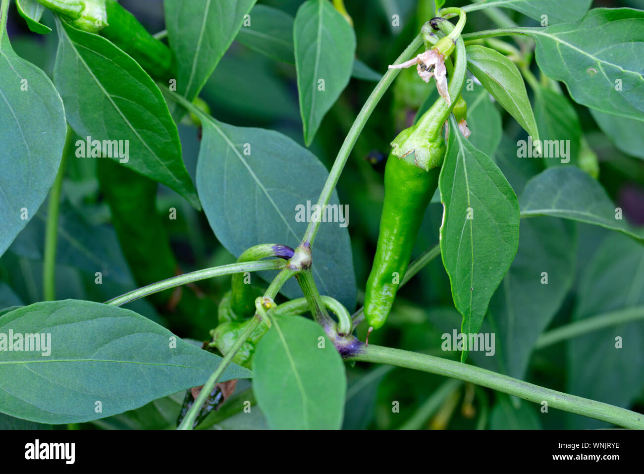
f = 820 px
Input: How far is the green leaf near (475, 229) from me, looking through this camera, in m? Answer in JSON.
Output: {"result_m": 0.237}
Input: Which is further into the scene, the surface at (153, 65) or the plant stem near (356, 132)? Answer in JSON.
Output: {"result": "surface at (153, 65)"}
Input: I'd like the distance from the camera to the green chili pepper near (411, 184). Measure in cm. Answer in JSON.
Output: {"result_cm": 24.2}
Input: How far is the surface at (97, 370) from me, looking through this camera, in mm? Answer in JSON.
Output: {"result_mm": 240}
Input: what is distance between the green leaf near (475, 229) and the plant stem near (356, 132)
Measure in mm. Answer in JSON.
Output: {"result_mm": 45}
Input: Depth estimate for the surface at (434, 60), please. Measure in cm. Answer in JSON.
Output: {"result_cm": 22.8}
